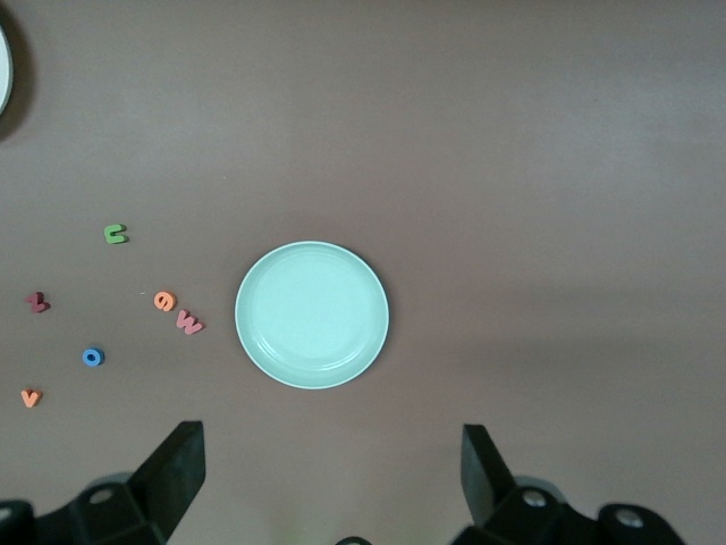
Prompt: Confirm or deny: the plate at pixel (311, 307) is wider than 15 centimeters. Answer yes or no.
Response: Yes

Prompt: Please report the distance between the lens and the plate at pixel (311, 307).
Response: About 58.5 centimeters

